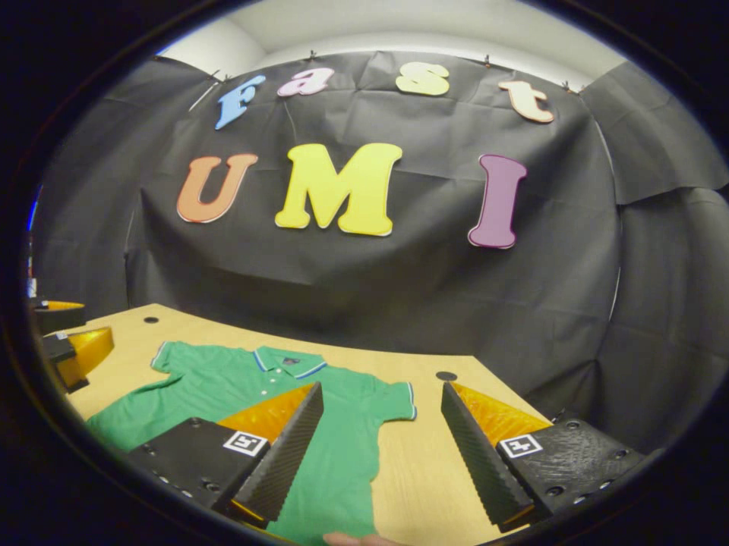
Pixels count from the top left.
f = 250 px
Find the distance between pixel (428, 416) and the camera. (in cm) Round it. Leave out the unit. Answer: 35
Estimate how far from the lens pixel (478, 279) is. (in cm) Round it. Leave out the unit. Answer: 62
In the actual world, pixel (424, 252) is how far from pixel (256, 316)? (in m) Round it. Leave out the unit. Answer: 0.54
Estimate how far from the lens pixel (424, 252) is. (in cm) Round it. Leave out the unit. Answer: 62
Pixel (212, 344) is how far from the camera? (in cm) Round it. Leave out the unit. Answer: 50
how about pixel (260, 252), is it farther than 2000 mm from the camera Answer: nope
